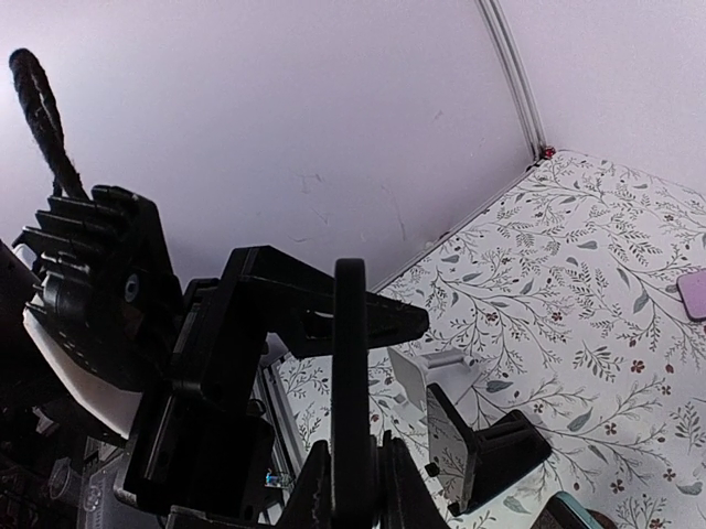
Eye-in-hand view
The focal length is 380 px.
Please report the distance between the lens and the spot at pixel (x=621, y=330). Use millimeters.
Maybe 362 mm.
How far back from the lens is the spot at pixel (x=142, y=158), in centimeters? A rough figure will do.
Maybe 48 cm.
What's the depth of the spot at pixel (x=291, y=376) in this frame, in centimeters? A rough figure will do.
Around 59 cm.
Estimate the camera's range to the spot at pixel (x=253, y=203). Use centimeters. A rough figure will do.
Looks like 58 cm.
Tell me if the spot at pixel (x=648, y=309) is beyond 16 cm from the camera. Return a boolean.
True
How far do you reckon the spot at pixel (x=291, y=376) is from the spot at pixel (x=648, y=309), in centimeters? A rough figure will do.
About 53 cm, straight-line.
